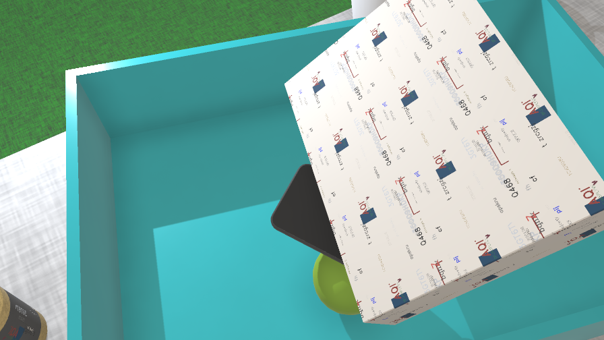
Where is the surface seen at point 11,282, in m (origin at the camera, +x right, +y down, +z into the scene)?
(-0.320, 0.124, 0.535)

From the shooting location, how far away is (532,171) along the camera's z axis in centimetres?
34.6

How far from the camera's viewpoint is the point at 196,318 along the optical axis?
20.12 inches

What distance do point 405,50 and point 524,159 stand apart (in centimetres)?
15.4

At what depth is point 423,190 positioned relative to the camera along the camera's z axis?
0.396 metres

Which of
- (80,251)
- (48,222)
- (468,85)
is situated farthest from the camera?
(48,222)

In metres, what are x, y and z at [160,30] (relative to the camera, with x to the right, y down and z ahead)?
(-0.624, -0.613, 2.134)

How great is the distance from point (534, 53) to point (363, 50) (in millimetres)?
318

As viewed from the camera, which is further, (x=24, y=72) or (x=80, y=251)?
(x=24, y=72)

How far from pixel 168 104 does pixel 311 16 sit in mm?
1702

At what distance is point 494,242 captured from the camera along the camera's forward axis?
34.9 cm

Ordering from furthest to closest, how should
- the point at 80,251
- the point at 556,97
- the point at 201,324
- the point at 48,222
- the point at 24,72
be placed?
1. the point at 24,72
2. the point at 556,97
3. the point at 48,222
4. the point at 201,324
5. the point at 80,251

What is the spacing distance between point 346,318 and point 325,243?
104 mm

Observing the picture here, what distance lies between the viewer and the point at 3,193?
59.5cm

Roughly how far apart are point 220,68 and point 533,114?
1.194 ft

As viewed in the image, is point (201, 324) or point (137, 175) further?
point (137, 175)

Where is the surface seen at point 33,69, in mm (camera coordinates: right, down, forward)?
(-1110, -416, 2004)

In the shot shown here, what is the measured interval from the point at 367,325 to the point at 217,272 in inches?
6.78

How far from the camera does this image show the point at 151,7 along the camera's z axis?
87.37 inches

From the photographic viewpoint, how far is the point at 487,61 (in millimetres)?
391

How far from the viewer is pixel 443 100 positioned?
0.406 metres

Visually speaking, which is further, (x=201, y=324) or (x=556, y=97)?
(x=556, y=97)

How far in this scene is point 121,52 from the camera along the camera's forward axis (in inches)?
81.02
